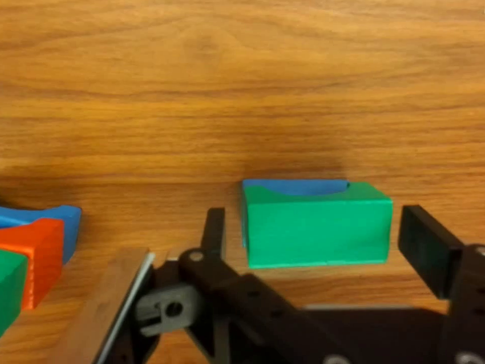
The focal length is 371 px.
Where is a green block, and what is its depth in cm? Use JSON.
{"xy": [318, 235], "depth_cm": 15.6}
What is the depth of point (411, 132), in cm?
19.4
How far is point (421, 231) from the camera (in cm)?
14.6
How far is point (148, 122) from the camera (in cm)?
18.7
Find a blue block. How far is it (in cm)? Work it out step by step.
Location: (304, 187)
Edges: (243, 187), (347, 187)
Span in pixels = 347 - 243 = 104 px
True span: about 5.2 cm
Depth = focal length * true span / span in pixels = 371 * 5.2 / 104 = 18.6 cm
